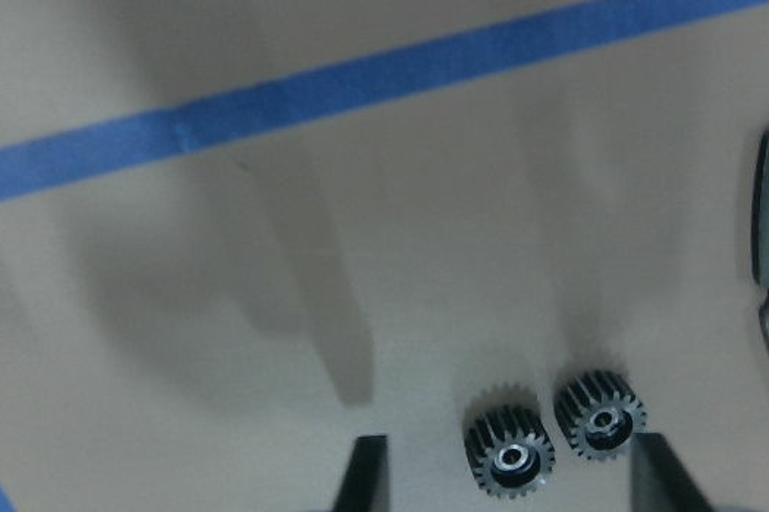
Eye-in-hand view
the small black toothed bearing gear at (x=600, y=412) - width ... 2.1 cm.
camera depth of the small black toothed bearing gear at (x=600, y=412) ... 17.7 cm.
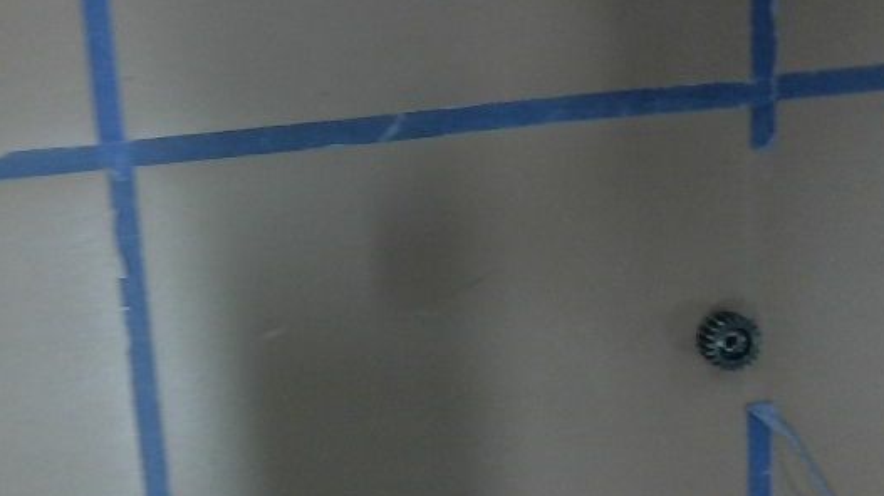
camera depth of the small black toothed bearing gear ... 30.3 cm.
